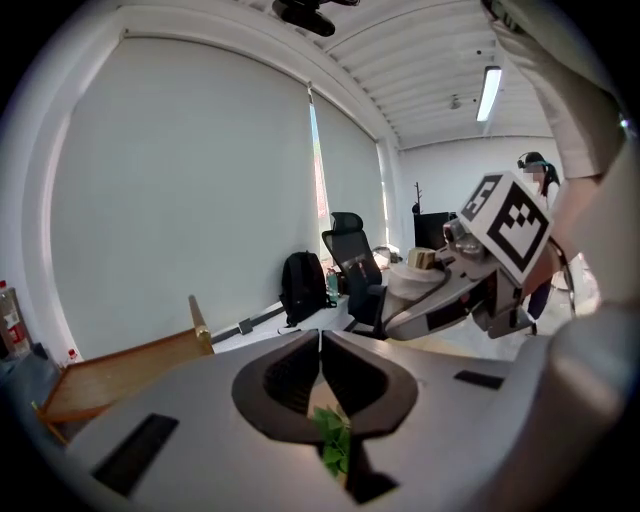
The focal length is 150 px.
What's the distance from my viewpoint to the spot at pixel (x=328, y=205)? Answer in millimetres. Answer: 1431 millimetres
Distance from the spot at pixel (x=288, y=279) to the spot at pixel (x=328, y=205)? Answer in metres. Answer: 0.839 metres
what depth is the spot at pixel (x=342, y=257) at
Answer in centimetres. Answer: 108.0 centimetres
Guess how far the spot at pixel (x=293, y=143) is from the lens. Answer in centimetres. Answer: 111.5 centimetres
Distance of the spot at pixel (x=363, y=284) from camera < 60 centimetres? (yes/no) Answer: no
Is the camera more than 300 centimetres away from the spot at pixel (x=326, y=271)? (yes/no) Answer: no
